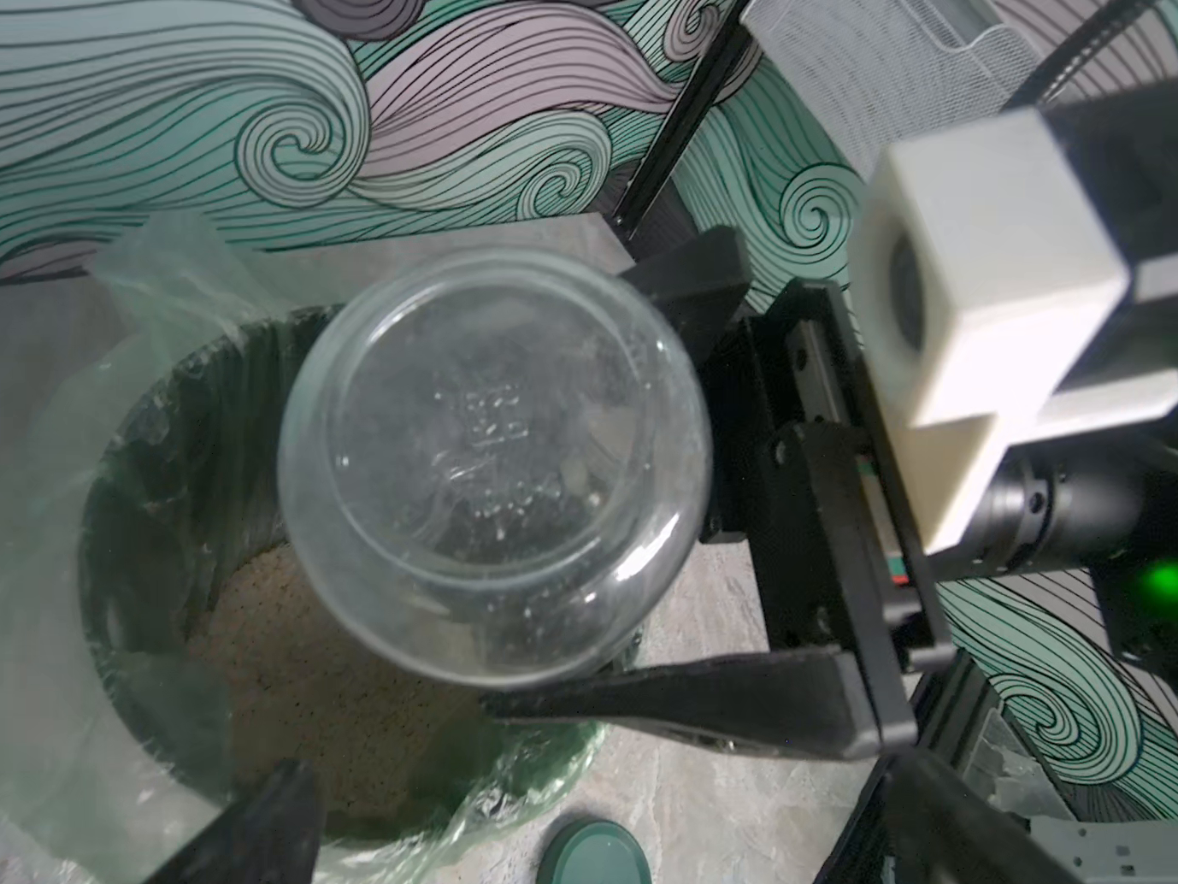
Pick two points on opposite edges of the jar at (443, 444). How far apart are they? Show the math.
True span: about 8.0 cm
Edges: (295, 384), (691, 546)
Span in pixels = sqrt((691 - 295)^2 + (546 - 384)^2) = 428 px
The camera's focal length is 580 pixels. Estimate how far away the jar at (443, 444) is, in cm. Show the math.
Depth = focal length * true span / span in pixels = 580 * 8.0 / 428 = 10.8 cm
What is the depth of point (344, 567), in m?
0.102
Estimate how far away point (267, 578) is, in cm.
36.9
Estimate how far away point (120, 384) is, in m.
0.193
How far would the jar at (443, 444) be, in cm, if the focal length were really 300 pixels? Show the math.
Depth = focal length * true span / span in pixels = 300 * 8.0 / 428 = 5.6 cm
